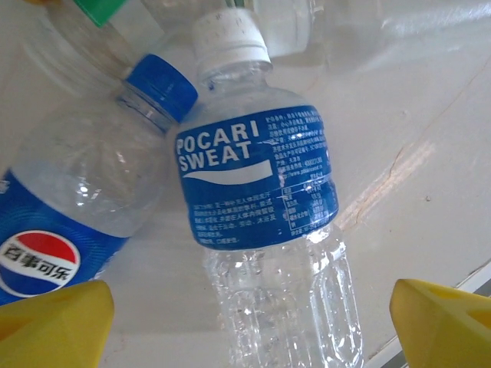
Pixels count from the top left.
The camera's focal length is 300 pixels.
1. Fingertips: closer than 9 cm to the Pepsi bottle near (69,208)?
Yes
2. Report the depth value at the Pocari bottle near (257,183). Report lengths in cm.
About 10.3 cm
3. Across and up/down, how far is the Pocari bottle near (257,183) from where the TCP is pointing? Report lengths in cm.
Right 0.2 cm; up 2.7 cm
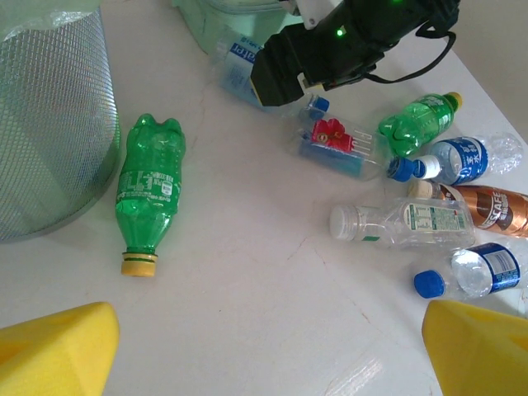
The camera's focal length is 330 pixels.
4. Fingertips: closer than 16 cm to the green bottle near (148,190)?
No
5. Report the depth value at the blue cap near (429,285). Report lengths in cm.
About 36.9 cm
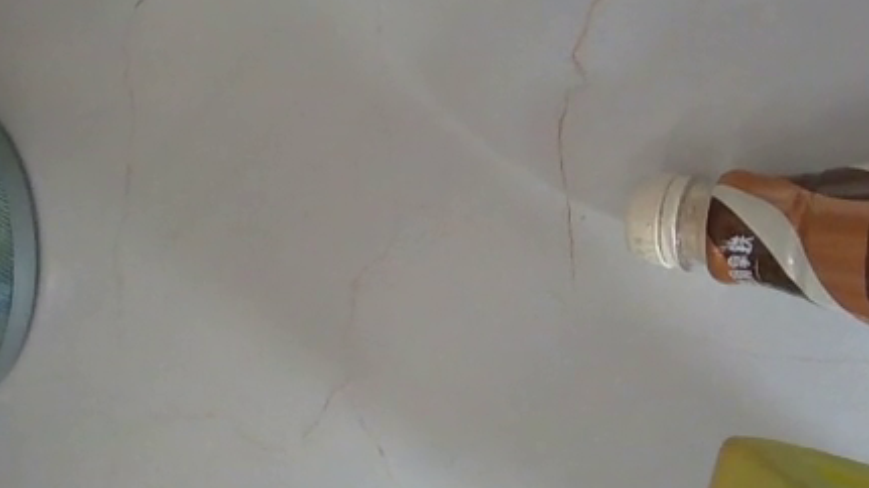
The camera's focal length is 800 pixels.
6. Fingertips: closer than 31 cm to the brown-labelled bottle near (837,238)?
Yes
